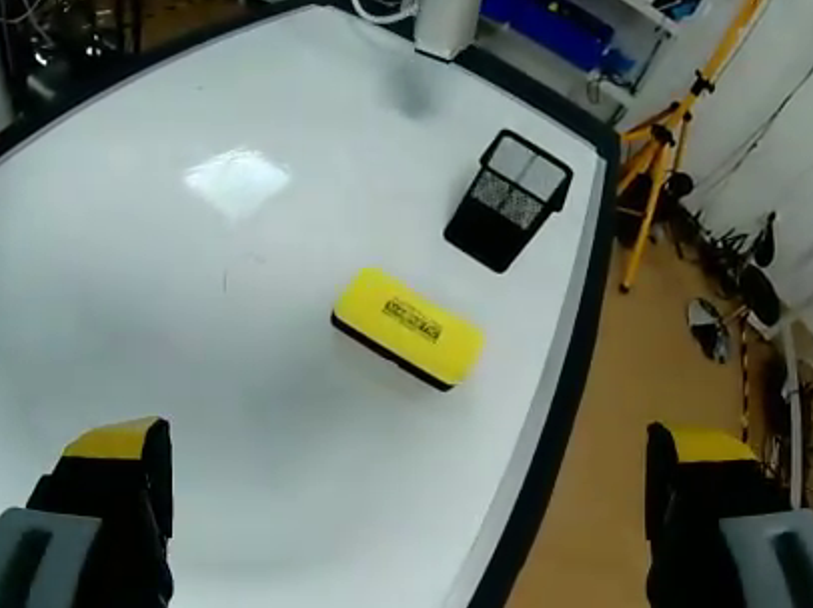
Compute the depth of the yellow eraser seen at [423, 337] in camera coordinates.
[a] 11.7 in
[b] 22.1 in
a
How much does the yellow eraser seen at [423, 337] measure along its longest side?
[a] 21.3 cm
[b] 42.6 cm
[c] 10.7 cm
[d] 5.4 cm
c
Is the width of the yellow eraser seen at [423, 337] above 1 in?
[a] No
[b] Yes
b
